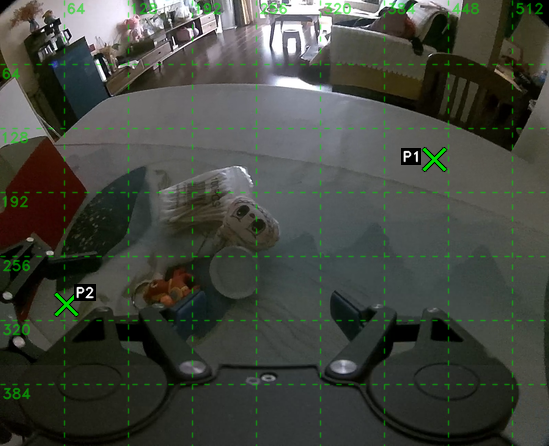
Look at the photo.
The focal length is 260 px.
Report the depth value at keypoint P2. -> Around 8.0 inches
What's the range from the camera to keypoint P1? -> Around 10.6 inches
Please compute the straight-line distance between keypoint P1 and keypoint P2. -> Around 18.4 inches
